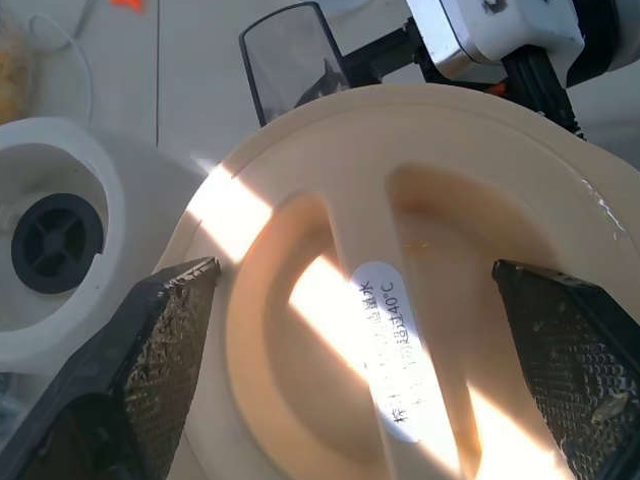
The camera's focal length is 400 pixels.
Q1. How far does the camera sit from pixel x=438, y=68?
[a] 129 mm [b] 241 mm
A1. [a] 129 mm

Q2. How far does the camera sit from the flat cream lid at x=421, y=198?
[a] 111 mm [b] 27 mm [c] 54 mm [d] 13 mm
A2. [a] 111 mm

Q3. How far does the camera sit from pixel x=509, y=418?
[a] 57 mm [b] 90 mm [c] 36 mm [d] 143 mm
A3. [b] 90 mm

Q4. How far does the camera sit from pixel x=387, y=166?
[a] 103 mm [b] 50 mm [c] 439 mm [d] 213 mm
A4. [a] 103 mm

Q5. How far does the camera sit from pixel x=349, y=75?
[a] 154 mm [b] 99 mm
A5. [a] 154 mm

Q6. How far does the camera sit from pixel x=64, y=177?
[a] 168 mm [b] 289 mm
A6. [a] 168 mm

